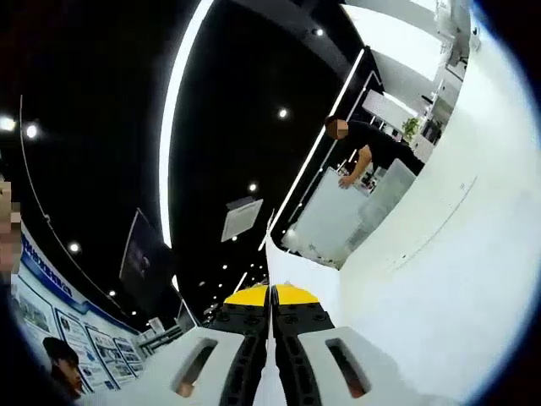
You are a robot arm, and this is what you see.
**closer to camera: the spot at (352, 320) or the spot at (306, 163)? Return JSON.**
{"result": "spot at (352, 320)"}

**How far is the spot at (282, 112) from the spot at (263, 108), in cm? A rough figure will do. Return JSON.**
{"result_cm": 36}

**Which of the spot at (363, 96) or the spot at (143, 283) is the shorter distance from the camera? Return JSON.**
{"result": "spot at (143, 283)"}

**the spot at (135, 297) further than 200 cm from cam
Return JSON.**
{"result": false}

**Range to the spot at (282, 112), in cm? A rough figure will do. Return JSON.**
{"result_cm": 270}

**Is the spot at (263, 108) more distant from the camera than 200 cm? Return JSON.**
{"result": true}

